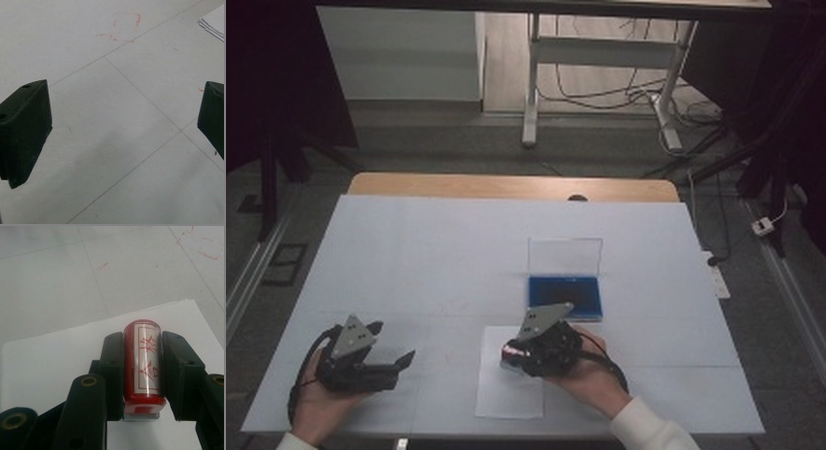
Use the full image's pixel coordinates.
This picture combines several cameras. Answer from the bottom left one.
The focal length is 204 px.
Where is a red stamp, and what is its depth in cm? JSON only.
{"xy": [142, 363], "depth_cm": 9.1}
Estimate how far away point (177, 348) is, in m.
0.086
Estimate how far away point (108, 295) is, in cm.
17.4
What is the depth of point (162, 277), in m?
0.183
